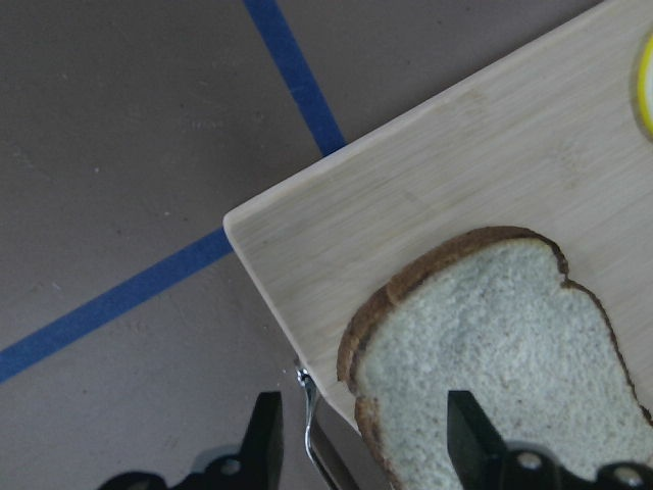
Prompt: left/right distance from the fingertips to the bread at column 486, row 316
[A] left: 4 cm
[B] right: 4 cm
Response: B

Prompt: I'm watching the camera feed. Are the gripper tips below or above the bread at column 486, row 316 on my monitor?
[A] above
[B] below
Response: B

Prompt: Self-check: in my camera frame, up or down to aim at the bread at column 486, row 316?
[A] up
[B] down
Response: A

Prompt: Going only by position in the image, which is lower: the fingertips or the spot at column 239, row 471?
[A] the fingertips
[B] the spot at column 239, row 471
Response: B

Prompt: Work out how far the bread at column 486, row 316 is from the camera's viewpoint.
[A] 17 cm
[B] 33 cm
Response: A

